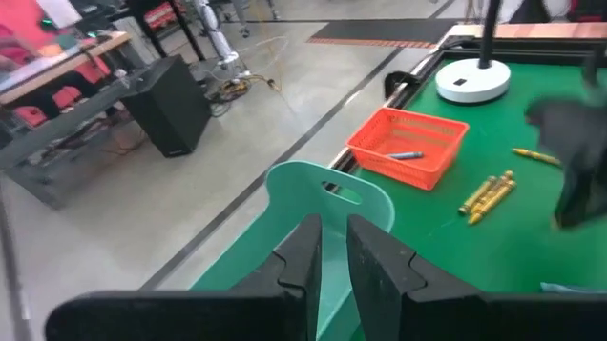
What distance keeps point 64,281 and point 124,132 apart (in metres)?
1.40

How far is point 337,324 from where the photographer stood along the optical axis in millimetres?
269

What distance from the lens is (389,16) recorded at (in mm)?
3265

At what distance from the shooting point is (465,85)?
1.850ft

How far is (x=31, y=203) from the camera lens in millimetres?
2659

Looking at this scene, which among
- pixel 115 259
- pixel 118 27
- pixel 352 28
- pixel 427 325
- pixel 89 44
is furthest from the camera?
pixel 352 28

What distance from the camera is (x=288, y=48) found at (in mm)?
3449

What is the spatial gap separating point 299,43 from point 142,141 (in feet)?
6.36

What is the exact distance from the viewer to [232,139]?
2.43m

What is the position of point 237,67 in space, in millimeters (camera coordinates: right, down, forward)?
(-721, -1125, 3371)

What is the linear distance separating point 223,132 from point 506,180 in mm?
2342

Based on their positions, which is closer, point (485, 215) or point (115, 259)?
point (485, 215)

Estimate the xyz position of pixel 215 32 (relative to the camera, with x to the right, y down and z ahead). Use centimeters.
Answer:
(-94.5, -147.6, 331.2)

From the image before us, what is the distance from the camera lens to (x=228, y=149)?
7.667 feet

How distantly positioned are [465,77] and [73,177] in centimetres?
325.6

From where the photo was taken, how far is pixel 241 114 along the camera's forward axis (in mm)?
2666

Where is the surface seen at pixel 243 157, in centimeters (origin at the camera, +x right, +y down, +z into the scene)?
(-42.4, -9.1, 220.6)

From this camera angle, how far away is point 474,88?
21.63 inches

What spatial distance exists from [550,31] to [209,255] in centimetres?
160.3

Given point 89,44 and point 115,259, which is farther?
point 89,44

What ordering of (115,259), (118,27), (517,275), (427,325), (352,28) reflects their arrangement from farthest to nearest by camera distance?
1. (352,28)
2. (118,27)
3. (115,259)
4. (517,275)
5. (427,325)

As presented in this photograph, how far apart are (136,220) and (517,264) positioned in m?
2.19
